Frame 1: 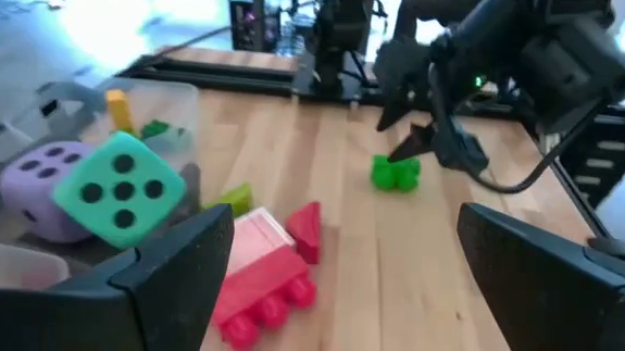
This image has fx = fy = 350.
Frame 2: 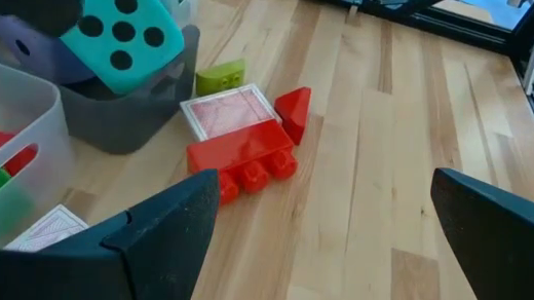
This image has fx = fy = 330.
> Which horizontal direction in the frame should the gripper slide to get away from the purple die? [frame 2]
right
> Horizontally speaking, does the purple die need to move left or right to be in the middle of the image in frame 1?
right
